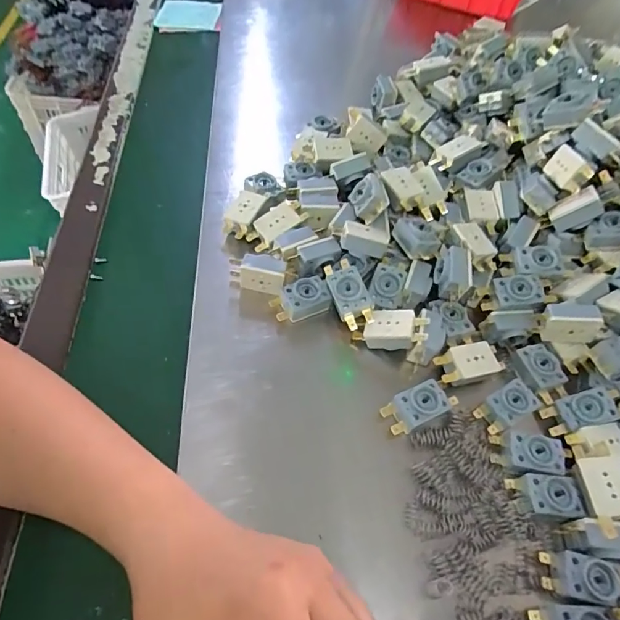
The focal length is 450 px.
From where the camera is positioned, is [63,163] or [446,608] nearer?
[446,608]

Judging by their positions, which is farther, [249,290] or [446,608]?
[249,290]

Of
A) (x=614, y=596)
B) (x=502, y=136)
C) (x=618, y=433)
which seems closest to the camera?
(x=614, y=596)

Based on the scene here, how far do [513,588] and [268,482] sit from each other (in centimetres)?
16.9

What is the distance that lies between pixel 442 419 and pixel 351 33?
786mm

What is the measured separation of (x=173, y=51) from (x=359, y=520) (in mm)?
697

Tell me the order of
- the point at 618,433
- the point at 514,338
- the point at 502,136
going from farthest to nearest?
the point at 502,136
the point at 514,338
the point at 618,433

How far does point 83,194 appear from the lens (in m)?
0.465

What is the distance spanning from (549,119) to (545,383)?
0.850ft

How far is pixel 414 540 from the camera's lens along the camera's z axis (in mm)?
288

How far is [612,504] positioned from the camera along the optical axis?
0.282 metres

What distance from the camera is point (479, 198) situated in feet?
1.423

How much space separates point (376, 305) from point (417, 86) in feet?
1.185

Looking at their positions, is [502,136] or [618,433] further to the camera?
[502,136]

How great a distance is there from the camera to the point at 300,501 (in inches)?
11.70

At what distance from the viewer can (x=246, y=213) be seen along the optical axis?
0.418 metres

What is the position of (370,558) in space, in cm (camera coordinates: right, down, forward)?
(3.9, 16.2, 28.3)

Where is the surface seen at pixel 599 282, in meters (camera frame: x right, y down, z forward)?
(0.238, -0.021, 0.382)

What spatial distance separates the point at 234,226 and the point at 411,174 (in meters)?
0.171

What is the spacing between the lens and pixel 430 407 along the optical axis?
0.325m

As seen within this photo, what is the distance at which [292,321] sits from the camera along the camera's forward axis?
375 mm

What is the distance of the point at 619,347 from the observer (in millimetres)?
351

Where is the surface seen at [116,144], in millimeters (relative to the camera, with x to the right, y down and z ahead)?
(-222, -188, 523)
